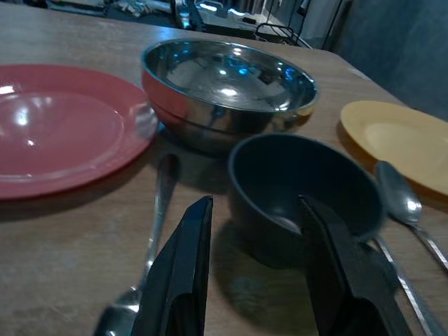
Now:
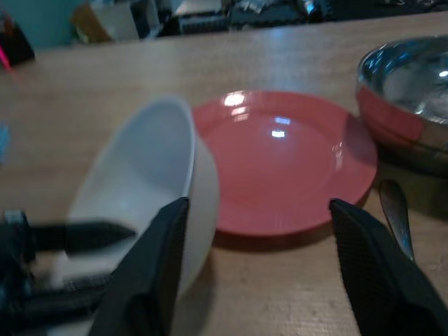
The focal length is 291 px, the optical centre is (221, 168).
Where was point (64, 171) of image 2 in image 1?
out of view
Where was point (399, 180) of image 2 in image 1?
[181, 156]
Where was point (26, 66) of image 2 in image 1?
out of view
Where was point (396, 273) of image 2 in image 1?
on the gripper
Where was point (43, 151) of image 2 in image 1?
out of view
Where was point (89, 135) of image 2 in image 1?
out of view
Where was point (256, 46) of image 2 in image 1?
[100, 34]
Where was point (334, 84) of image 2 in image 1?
hidden
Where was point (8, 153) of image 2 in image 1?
out of view
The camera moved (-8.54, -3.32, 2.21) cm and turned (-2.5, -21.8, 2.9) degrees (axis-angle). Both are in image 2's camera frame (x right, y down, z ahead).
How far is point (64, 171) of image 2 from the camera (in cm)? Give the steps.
Same point in image 1: out of view, so can't triangulate
Estimated depth ~ 32.0 cm
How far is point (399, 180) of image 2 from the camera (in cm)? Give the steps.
Same point in image 1: (181, 156)
Lens distortion: small
Corrected for the turn = (181, 156) rotated by (2.5, 21.8, -2.9) degrees = (293, 142)
Shift in x = 293 - 399 = -106 px
Pixels from centre = 293 - 221 = 72 px
Depth = (focal length * move right - pixels from centre * move ahead) / shift = (291 * (-8.54) - 72 * 2.21) / (-106) = (-2485.14 - 159.12) / (-106) = -2644.26 / (-106) = 24.9 cm
